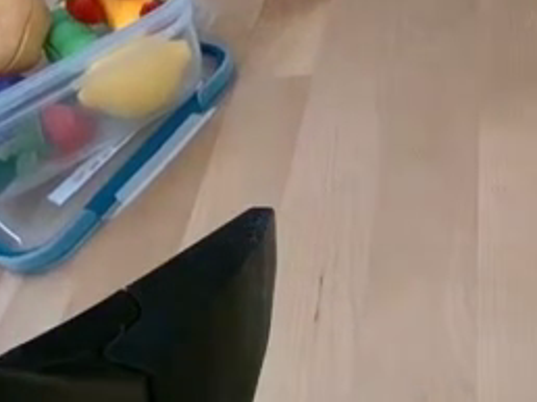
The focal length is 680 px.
The real-world width of the yellow lemon at pixel <136, 76> is close to 0.05 m.
